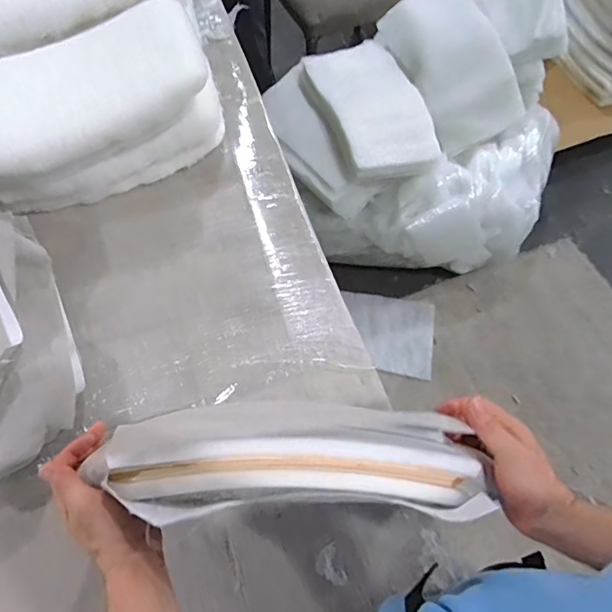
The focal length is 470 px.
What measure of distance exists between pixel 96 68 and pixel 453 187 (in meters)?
1.002

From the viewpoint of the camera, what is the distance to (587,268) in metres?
1.651

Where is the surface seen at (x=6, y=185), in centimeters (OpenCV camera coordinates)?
(-49.7, -20.0, 73.2)

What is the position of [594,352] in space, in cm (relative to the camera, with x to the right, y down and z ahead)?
(88.5, 14.0, 151.7)

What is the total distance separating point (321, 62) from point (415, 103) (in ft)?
1.024

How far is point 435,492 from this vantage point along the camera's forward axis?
0.481m

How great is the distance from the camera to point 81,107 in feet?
2.207

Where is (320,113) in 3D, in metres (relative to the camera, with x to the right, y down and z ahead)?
(0.041, -0.573, 1.364)

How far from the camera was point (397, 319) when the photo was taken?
156.7 centimetres

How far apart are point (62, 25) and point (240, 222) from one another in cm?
44.4

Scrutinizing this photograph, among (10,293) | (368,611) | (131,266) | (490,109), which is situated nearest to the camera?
(368,611)

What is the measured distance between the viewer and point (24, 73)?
67.0cm

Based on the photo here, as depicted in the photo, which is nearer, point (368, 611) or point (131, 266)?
point (368, 611)

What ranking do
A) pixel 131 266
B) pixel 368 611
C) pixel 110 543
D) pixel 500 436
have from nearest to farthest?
pixel 110 543 < pixel 500 436 < pixel 368 611 < pixel 131 266

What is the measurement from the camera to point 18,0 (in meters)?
0.714

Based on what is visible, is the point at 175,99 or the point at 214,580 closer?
the point at 214,580

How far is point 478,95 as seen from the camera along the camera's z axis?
1.382 meters

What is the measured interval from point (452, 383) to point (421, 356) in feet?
0.404

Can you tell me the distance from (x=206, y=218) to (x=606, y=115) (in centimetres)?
169.0

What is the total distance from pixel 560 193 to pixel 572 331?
515 mm

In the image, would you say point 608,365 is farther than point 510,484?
Yes

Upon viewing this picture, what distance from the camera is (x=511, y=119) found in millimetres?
1383

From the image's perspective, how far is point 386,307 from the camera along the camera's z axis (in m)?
1.569
